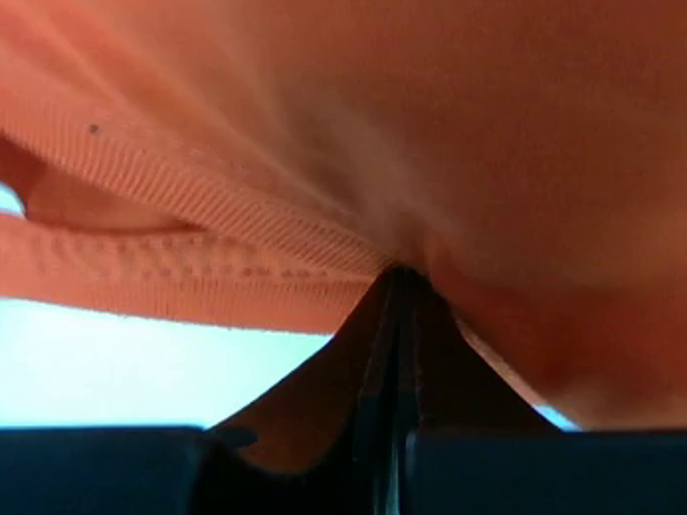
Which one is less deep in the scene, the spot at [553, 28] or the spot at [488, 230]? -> spot at [553, 28]
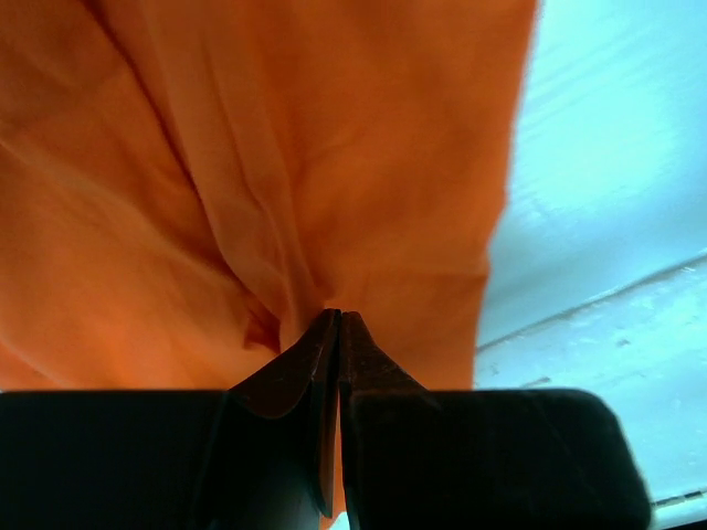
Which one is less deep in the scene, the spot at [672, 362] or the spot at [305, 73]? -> spot at [305, 73]
